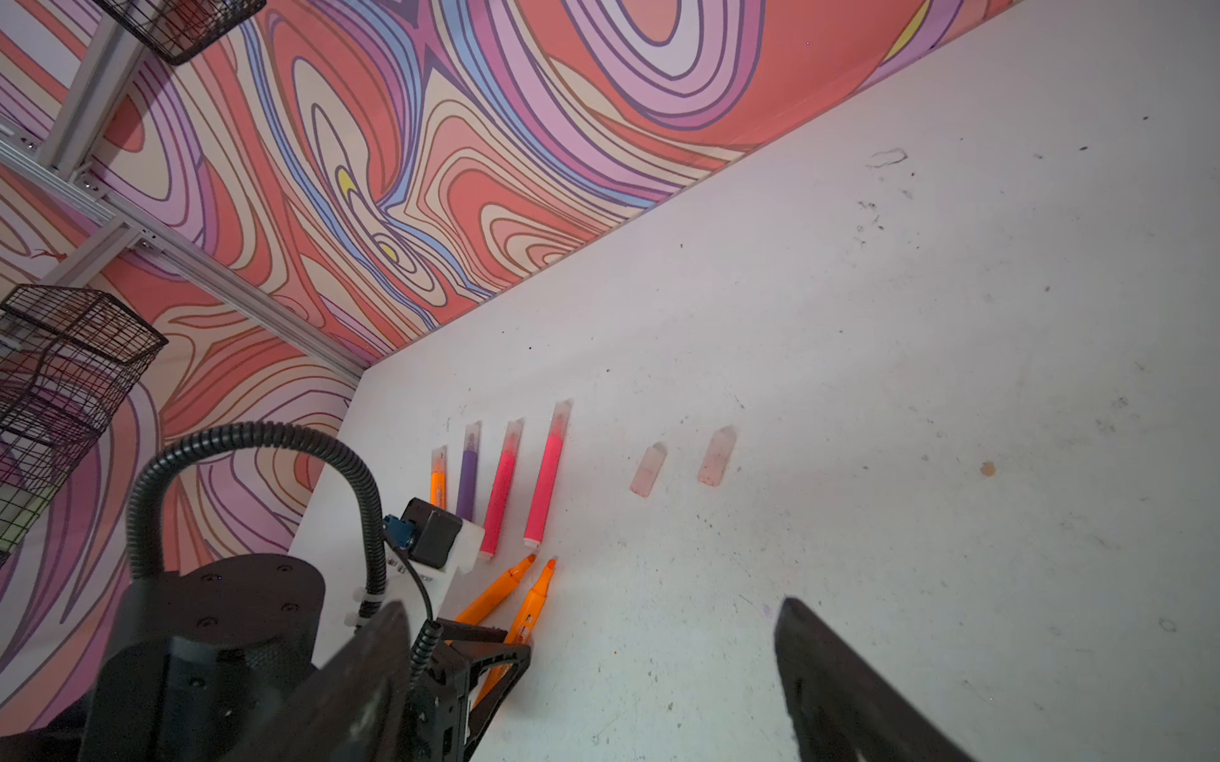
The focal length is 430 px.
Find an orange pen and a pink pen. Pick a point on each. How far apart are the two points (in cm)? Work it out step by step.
Orange pen: at (502, 588), depth ~ 35.9 cm
Pink pen: at (544, 487), depth ~ 39.1 cm
Difference across the image ~ 7.8 cm
Depth difference = 39.1 - 35.9 = 3.2 cm
Total distance = sqrt(difference across the image**2 + depth difference**2) = sqrt(7.8**2 + 3.2**2) = 8.4 cm
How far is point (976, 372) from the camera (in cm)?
25.5
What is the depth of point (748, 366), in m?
0.346
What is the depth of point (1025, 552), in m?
0.206
